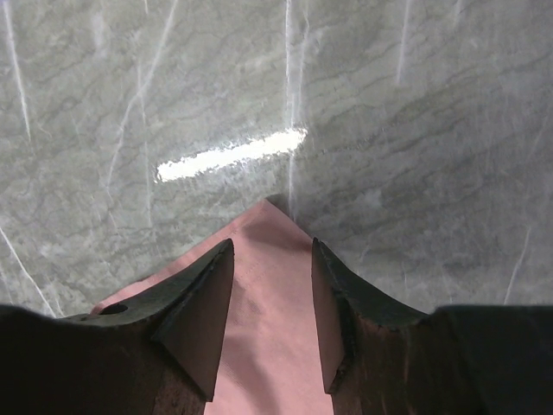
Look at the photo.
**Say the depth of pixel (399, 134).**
Maybe 0.13 metres.

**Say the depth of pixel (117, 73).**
Maybe 0.16 metres.

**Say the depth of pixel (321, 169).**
Maybe 0.15 metres.

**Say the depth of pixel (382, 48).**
Maybe 0.13 metres.

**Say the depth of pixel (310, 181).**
Maybe 0.15 metres.

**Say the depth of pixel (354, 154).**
Maybe 0.14 metres.

